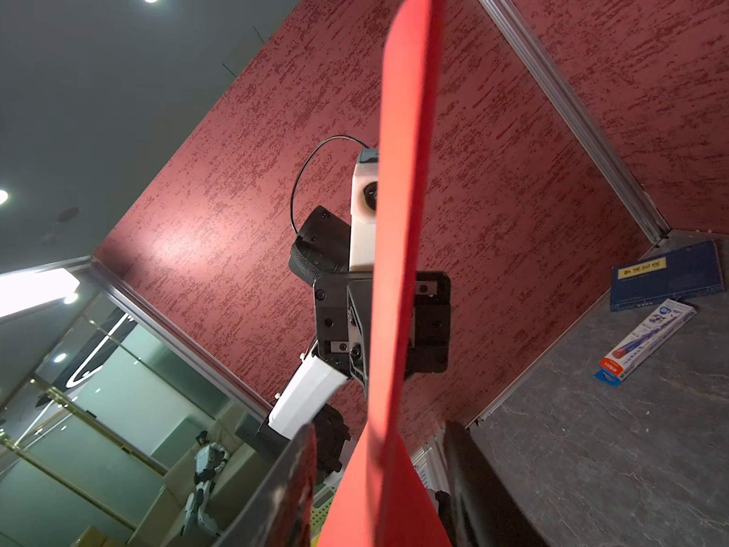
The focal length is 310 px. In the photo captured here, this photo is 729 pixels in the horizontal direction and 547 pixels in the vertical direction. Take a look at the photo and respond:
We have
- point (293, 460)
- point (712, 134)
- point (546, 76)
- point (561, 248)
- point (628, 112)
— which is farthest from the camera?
point (561, 248)

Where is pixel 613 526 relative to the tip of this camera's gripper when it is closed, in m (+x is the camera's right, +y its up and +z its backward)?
(0.366, -0.302, -0.348)

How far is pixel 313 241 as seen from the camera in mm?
296

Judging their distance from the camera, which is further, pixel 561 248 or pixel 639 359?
pixel 561 248

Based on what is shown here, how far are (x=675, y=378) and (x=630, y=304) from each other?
185 millimetres

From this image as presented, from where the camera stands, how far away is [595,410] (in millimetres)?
569

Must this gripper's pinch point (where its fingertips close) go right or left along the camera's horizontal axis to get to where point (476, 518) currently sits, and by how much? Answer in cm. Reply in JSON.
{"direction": "right", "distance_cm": 1.9}

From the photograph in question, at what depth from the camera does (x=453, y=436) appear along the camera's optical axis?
0.086 meters

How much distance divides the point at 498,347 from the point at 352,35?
77.8 cm

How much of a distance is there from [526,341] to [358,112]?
0.689 meters

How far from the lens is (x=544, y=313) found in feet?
2.616

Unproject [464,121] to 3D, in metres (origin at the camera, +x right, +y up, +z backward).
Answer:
(0.232, 0.326, -0.691)

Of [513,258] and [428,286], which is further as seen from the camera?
[513,258]

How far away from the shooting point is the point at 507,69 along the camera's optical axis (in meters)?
0.671

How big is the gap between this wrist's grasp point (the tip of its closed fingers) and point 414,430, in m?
0.850

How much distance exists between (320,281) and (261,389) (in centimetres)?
69.5

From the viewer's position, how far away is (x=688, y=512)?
15.50 inches

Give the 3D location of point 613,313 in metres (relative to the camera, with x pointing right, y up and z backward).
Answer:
(0.570, -0.086, -0.674)

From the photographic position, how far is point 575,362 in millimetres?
668

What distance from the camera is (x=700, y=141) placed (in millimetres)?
518

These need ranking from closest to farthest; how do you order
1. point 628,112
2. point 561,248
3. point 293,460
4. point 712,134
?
point 293,460
point 712,134
point 628,112
point 561,248

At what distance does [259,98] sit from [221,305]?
0.450 m

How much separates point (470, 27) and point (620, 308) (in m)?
0.671

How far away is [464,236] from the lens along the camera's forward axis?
746mm

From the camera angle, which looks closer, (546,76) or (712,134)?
(712,134)

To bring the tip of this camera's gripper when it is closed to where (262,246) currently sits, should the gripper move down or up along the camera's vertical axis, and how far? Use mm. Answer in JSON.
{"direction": "up", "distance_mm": 108}

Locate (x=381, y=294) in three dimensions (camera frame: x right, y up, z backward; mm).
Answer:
(4, -5, -77)
